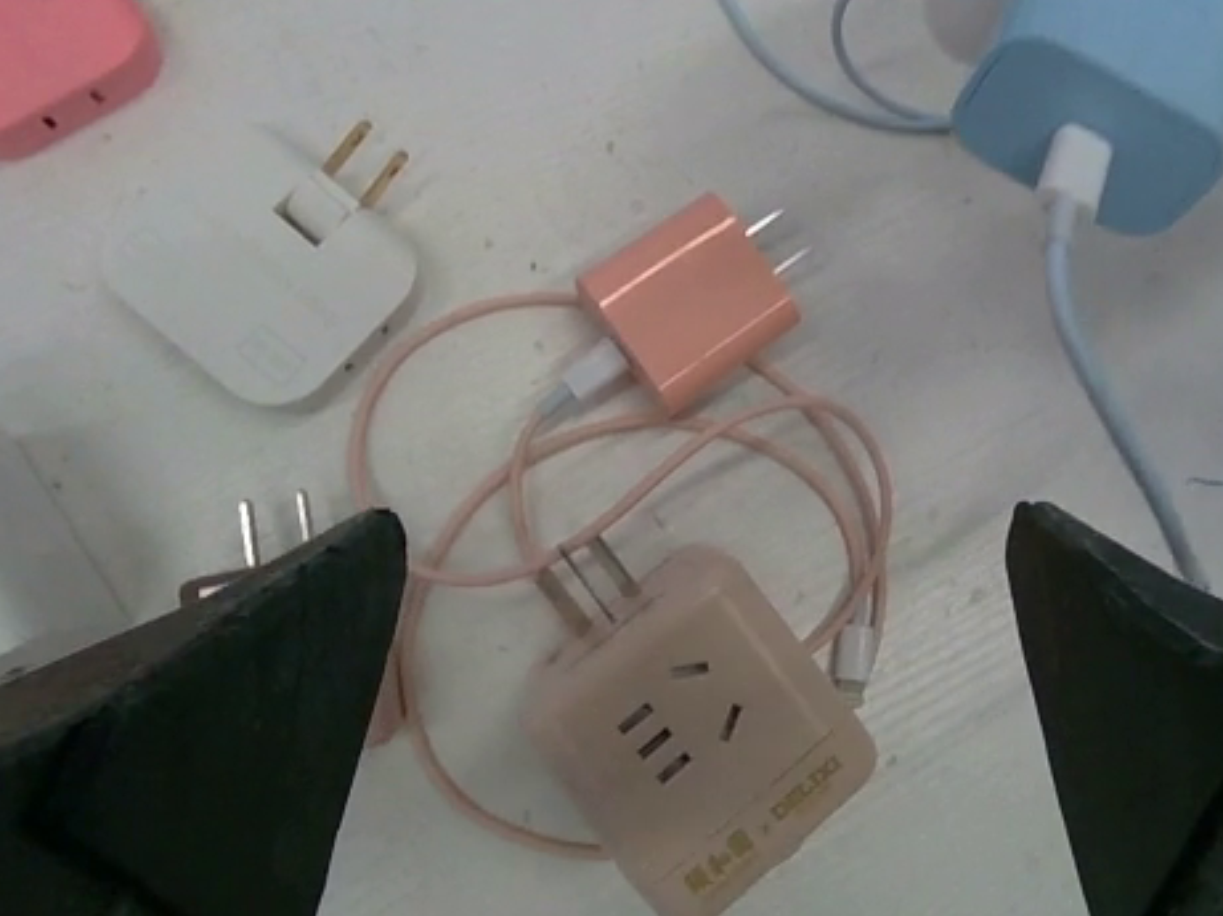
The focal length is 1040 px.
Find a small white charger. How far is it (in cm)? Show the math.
Position in the image: (266, 274)
Edges: (204, 173), (381, 332)
Size in the image = sqrt((381 - 204)^2 + (332 - 173)^2) = 238 px
Physical size ≈ 5.9 cm
Distance from the camera = focal length * physical size / size in the image = 1040 * 5.9 / 238 = 25.8 cm
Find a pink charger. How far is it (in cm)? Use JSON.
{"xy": [25, 35], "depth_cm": 25.2}
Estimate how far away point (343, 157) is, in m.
0.270
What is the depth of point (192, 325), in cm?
24.6
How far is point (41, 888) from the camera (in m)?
0.072
